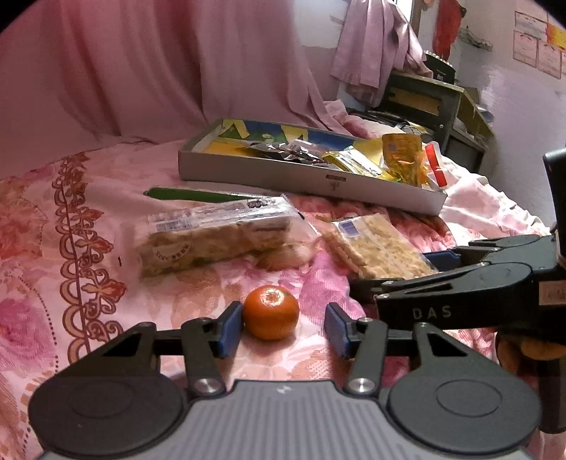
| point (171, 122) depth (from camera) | 48 cm |
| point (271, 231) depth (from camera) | 20 cm |
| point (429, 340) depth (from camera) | 8 cm |
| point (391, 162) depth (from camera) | 33 cm |
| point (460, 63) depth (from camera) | 127 cm |
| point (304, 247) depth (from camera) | 22 cm |
